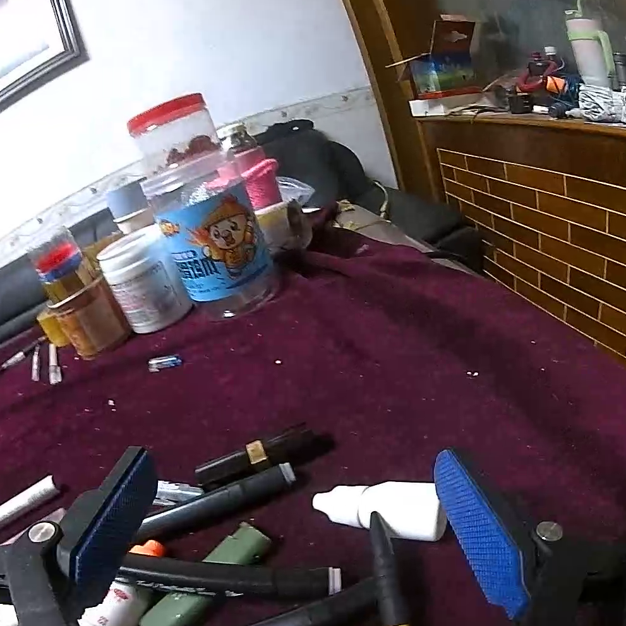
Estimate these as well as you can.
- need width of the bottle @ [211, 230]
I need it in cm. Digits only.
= 9.0
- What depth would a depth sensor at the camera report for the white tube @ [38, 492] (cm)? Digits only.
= 23.5
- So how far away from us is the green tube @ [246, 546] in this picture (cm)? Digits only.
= 16.7
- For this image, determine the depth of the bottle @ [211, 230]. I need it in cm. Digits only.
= 34.4
